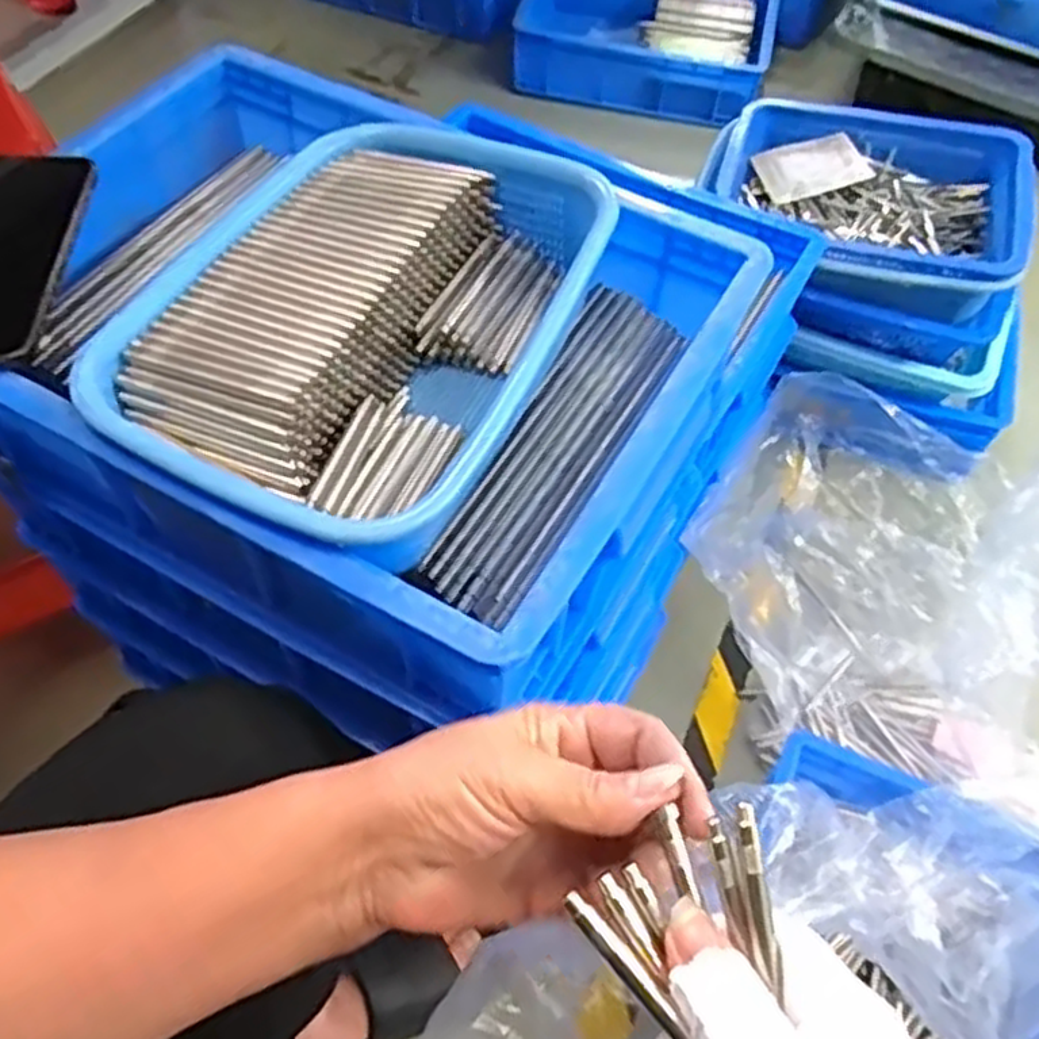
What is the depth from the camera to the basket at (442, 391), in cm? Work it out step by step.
Edges: (450, 130), (233, 505)
True size parallel to the image plane ≈ 24.2 cm
Apparent size = √((450 − 233)² + (505 − 130)²) = 433 px
Focal length ≈ 910 px
Depth = focal length × true size ÷ apparent size = 910 × 24.2 ÷ 433 = 50.9 cm
